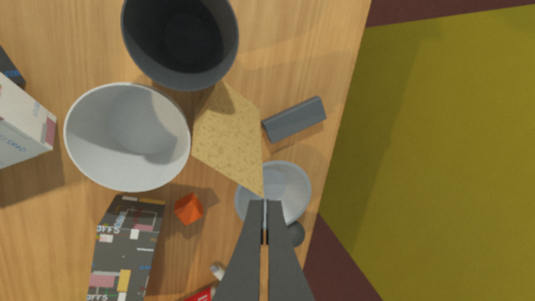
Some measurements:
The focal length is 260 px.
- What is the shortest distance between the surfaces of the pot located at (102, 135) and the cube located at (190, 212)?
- 6.0 cm.
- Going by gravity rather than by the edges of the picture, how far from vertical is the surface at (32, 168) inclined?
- 90 deg.
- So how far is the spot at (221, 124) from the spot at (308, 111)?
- 13.8 cm.
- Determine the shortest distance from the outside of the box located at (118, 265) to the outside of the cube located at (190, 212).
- 1.1 cm.
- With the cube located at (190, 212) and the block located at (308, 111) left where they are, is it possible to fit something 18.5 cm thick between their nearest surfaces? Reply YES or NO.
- NO.
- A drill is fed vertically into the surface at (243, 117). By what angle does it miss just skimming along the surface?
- 17 deg.
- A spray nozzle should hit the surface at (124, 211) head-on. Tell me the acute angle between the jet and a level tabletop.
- 0 deg.
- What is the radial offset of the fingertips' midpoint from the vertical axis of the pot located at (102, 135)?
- 9.3 cm.
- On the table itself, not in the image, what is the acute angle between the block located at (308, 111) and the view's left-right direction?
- 22 deg.
